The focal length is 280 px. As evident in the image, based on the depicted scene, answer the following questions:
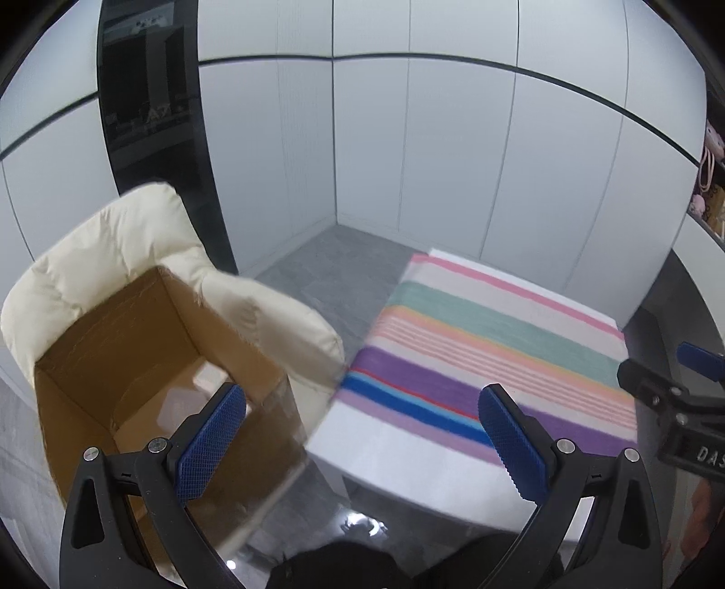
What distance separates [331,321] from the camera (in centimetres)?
112.7

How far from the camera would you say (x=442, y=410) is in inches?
14.61

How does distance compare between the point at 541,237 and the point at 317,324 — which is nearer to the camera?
the point at 317,324

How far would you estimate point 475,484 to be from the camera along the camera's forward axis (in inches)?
11.33

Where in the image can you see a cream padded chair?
(118, 236)

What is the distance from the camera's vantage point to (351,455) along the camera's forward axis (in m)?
0.33

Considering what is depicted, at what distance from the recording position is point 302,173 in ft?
4.22

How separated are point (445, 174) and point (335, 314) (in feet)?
2.67

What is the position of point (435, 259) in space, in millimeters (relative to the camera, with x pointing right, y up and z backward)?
(179, 111, -640)

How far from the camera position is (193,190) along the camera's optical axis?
83.6cm

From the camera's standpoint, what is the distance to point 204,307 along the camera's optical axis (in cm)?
27.9

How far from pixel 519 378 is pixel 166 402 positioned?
0.59 meters

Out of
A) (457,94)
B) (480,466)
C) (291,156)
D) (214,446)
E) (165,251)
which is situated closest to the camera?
(214,446)

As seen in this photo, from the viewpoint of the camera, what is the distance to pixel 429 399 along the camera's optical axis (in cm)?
38.5

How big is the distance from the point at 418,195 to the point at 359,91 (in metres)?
0.62

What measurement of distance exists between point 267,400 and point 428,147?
4.160 ft

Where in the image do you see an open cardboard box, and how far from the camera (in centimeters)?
(136, 363), 35.3 centimeters

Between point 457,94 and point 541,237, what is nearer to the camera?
point 457,94

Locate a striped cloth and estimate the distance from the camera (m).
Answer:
[490,363], 0.429 m

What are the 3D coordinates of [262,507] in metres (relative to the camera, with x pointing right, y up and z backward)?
(-0.143, -0.295, -0.312)
